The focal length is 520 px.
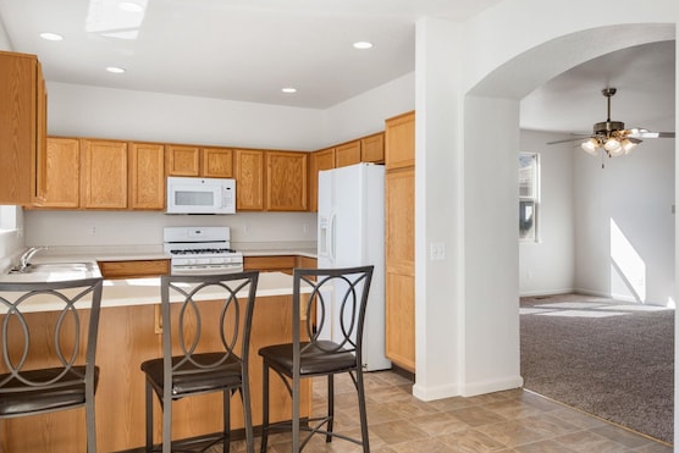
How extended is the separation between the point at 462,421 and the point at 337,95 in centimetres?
395

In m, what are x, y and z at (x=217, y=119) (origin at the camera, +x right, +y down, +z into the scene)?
(-1.47, -1.30, 6.21)

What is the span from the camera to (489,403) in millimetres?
3685

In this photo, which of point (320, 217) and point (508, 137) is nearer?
point (508, 137)

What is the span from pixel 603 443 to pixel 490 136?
2180 mm

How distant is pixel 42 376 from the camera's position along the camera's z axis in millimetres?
2151

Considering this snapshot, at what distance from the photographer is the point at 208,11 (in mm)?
3575

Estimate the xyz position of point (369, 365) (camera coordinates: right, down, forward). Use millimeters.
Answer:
(257, 1202, 4461)

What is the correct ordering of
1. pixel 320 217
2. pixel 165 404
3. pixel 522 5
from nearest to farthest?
pixel 165 404 < pixel 522 5 < pixel 320 217

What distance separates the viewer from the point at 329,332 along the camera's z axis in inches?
195

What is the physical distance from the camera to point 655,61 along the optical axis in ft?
15.6

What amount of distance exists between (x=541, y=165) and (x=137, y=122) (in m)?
6.31

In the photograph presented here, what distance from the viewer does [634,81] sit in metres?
5.43

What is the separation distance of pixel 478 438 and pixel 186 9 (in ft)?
11.1

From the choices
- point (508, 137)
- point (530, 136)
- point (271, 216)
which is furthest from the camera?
point (530, 136)

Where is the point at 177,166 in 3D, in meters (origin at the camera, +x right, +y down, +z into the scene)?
(-1.80, -0.67, 5.69)

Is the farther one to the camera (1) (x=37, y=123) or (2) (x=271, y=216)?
(2) (x=271, y=216)

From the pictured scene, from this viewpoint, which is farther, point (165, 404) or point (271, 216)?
point (271, 216)

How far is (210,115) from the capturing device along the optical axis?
20.2ft

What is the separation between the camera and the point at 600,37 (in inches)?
119

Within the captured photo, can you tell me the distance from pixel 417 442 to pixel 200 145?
13.6 feet

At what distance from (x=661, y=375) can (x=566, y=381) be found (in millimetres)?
872

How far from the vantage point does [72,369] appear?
7.16 feet
